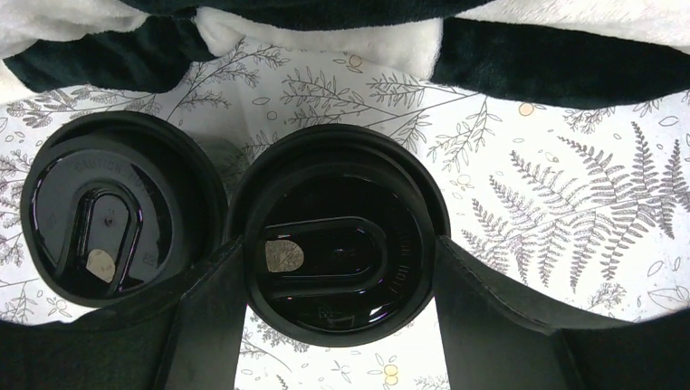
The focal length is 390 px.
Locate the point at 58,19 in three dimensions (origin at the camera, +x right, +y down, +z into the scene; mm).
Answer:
(-122, -75, 165)

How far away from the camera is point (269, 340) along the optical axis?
0.279m

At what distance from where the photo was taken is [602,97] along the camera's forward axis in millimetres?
211

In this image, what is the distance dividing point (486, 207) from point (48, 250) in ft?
0.753

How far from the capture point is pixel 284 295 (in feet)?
0.476

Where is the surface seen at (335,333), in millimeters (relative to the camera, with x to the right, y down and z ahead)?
(-4, 54, 151)

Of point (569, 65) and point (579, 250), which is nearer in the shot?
point (569, 65)

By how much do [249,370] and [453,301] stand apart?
0.731 feet

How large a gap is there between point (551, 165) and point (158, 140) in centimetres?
21.8

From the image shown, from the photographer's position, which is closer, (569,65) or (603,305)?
(569,65)

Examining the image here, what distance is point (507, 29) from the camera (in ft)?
0.643

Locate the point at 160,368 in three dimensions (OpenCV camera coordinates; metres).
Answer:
(-0.033, 0.031, 0.071)

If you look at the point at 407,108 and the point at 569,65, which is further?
the point at 407,108

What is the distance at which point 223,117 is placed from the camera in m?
0.251

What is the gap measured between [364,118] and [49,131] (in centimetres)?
21.5

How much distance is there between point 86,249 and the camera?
0.537 feet

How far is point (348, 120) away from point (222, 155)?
0.281 feet

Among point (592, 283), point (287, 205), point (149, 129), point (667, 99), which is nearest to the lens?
point (287, 205)

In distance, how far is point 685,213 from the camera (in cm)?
23.4

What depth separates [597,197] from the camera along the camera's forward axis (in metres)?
0.238

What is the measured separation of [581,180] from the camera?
23.7cm

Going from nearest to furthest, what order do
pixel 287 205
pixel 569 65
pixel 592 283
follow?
1. pixel 287 205
2. pixel 569 65
3. pixel 592 283

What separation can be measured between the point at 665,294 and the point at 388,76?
0.739 feet
